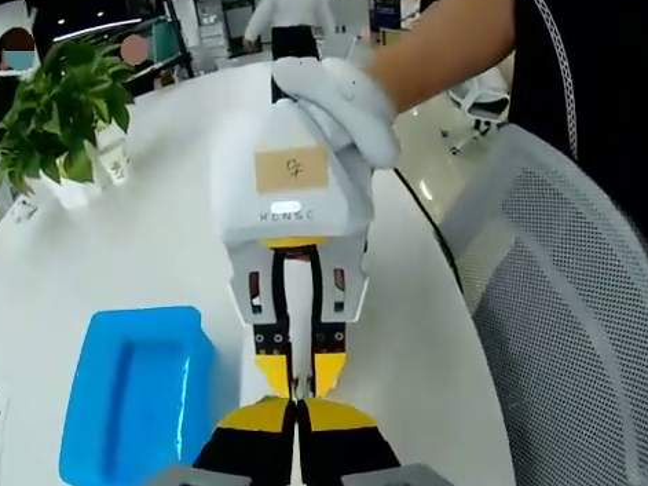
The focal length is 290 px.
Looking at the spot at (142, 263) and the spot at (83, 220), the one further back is the spot at (83, 220).
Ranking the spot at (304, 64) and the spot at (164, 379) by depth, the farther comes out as the spot at (164, 379).
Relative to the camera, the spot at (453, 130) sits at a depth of 2.406 m.
